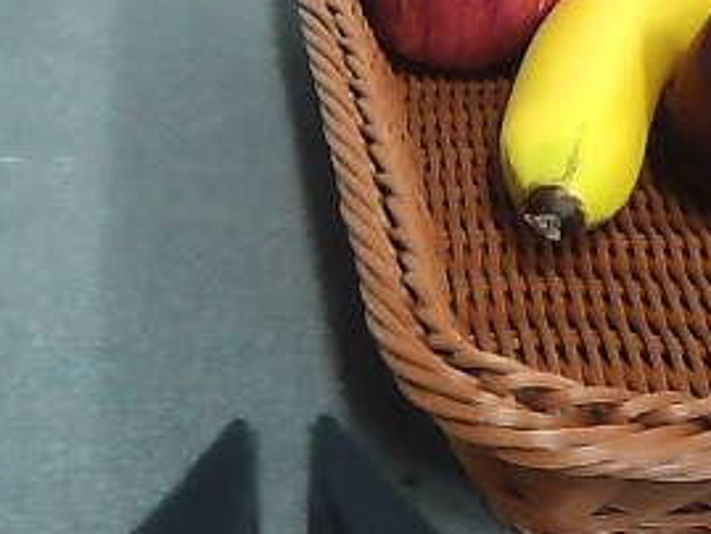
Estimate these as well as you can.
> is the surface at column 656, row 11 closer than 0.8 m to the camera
Yep.
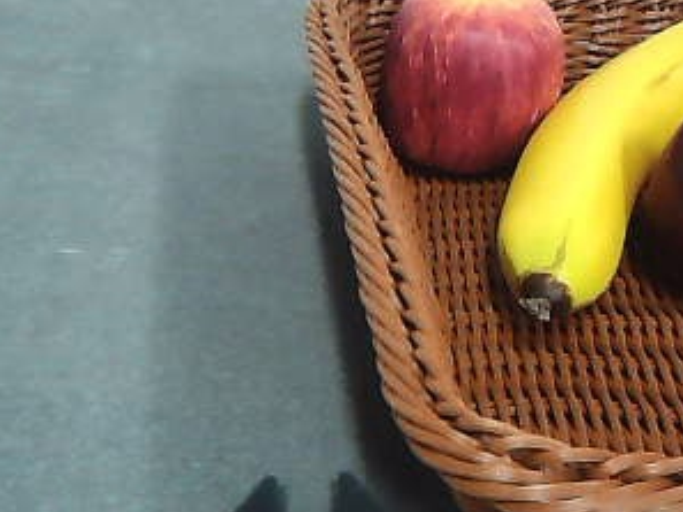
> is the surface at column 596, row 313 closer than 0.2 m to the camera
Nope.
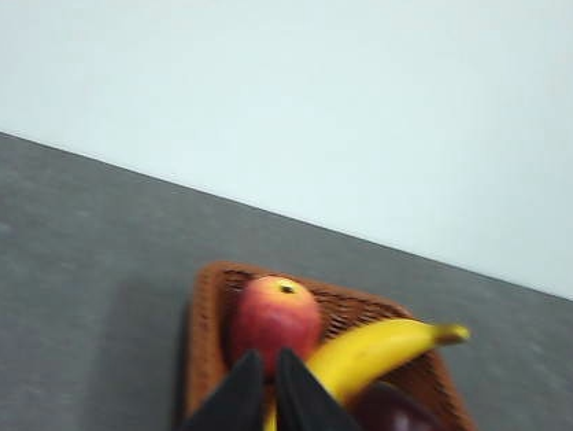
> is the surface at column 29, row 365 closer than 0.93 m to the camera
Yep.
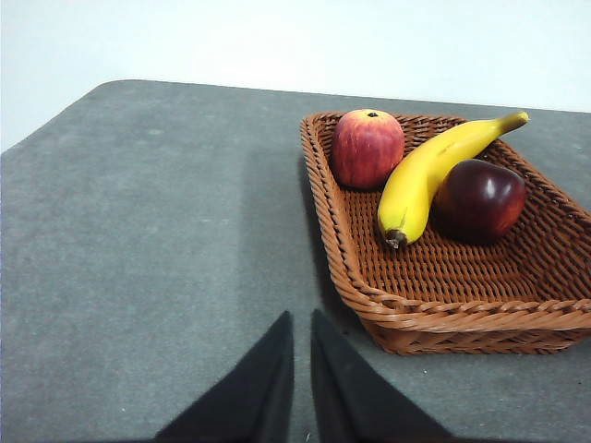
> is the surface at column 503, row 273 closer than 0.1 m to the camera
Nope.
